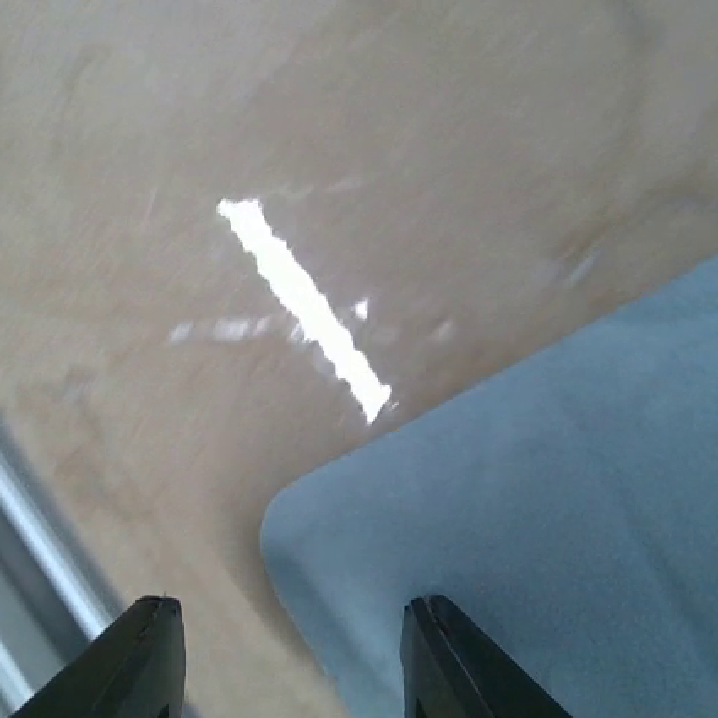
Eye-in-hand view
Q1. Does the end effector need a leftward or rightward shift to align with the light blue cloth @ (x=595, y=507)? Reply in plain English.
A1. In the photo, the light blue cloth @ (x=595, y=507) is found to the right of the gripper.

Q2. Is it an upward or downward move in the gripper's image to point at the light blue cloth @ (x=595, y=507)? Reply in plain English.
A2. Pointing the TCP at the light blue cloth @ (x=595, y=507) means moving it in the image up.

